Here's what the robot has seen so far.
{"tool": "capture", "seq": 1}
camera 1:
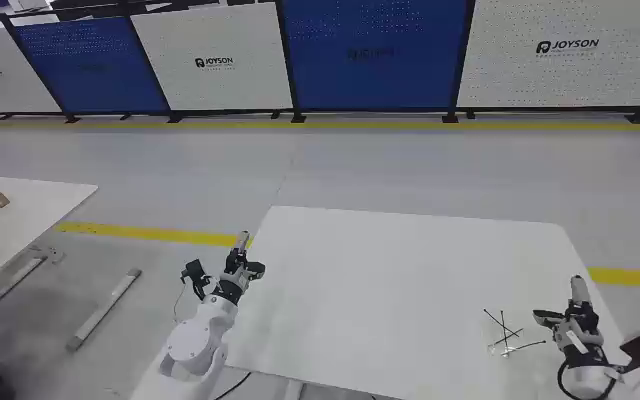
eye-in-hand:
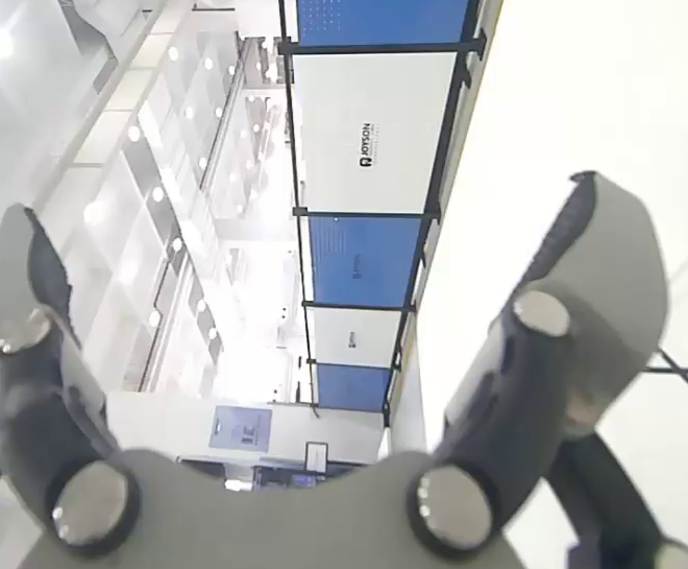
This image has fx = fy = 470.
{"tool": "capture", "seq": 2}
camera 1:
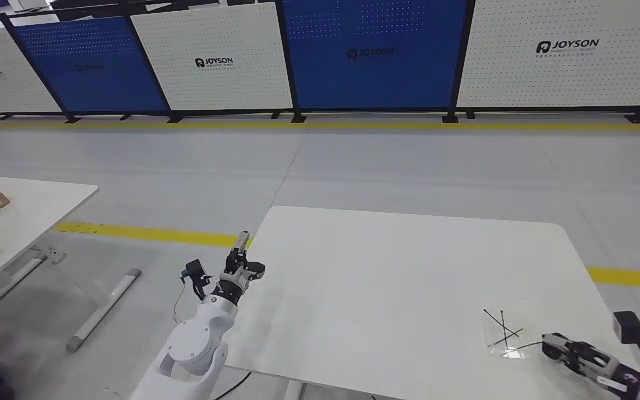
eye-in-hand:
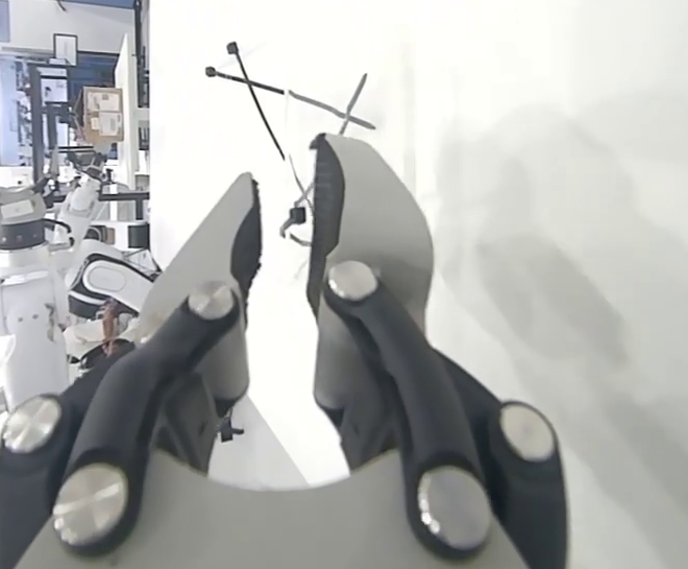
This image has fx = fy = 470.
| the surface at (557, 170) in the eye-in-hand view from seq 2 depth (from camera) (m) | 0.1 |
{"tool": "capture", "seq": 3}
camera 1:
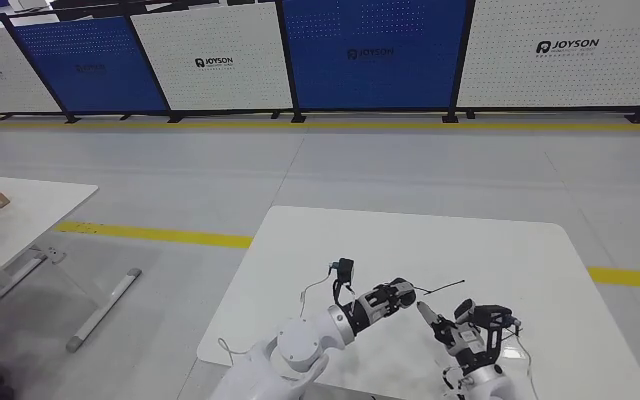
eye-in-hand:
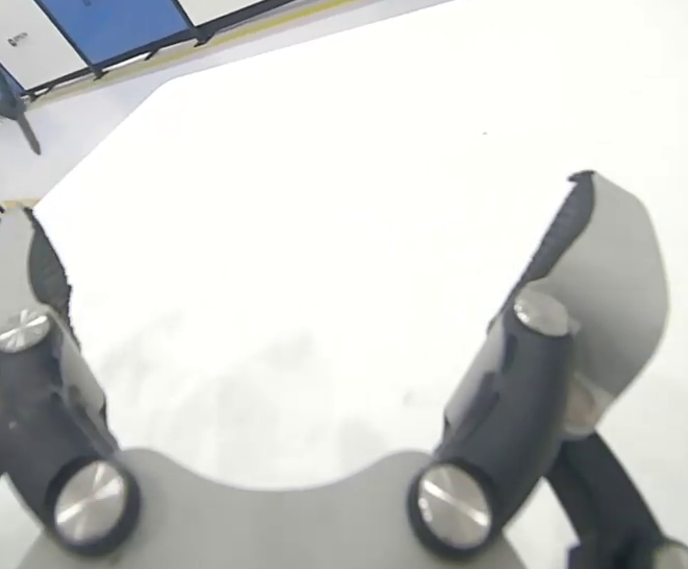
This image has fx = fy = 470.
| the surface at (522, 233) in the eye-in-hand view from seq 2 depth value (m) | 0.1 |
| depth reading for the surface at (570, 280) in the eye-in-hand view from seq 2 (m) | 0.1 |
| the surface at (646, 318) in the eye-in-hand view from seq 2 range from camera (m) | 0.1 |
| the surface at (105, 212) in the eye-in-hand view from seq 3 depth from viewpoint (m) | 0.4 |
